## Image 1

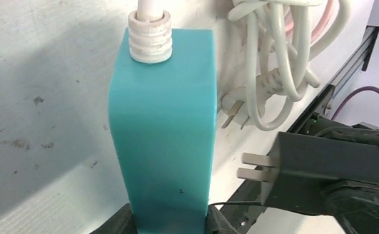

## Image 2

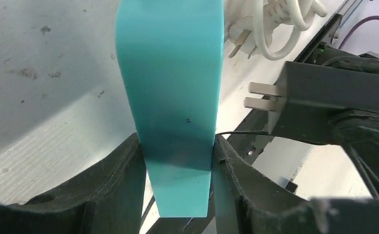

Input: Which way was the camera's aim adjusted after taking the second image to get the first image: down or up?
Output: up
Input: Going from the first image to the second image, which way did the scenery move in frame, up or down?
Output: up
